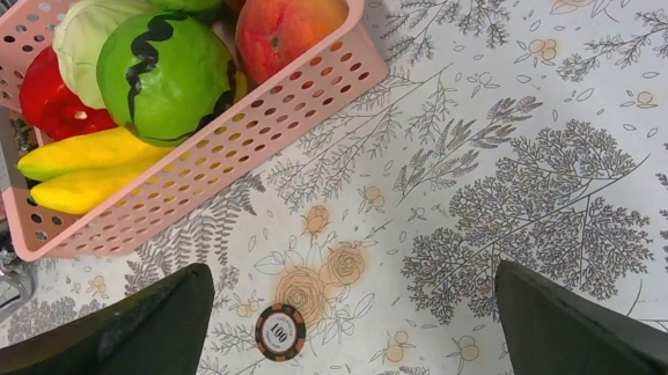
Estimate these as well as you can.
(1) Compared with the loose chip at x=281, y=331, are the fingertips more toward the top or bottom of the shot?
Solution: The fingertips are nearer the top of the shot than the loose chip at x=281, y=331.
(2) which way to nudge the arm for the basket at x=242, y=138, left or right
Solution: Hmm, left.
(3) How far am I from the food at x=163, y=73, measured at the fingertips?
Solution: I'd put it at 18.9 centimeters.
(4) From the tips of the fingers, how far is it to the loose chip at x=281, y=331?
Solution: 21.8 centimeters from the fingertips.
